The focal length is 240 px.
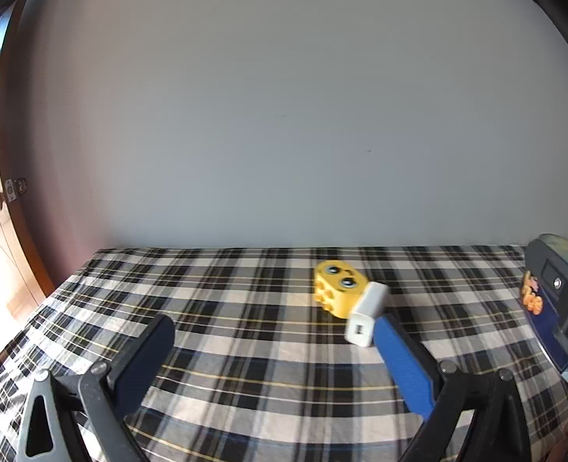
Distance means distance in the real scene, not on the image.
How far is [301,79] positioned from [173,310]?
32.8cm

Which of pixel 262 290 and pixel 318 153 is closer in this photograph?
pixel 262 290

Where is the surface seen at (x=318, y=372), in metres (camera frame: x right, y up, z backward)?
(0.028, -0.109, -0.161)

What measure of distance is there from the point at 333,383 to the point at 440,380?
118mm

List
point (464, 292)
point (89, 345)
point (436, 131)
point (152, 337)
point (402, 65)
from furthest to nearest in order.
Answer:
point (436, 131) > point (402, 65) > point (464, 292) > point (89, 345) > point (152, 337)

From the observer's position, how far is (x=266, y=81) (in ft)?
0.92

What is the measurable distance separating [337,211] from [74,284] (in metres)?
0.44

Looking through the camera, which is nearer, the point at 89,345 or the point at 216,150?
the point at 89,345

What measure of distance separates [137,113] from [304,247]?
35.3 cm

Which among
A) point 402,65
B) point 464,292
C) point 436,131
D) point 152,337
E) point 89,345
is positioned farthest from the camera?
point 436,131

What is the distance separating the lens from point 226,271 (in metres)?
0.30

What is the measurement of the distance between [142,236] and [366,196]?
15.23 inches

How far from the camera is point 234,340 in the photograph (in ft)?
0.65

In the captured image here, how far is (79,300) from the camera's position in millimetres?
243

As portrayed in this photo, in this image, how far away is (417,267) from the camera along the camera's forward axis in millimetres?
277

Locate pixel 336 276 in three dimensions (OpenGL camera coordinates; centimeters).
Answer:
(5.2, -4.4, -22.7)

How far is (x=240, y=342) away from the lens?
19.4cm

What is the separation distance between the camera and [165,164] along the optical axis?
1.113ft

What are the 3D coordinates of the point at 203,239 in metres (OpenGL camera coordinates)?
(-0.130, -0.012, -0.374)

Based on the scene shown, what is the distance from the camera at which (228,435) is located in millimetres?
114

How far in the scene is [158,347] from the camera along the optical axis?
0.261 ft

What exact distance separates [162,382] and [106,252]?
1.135ft

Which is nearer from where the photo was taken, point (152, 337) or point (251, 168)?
point (152, 337)
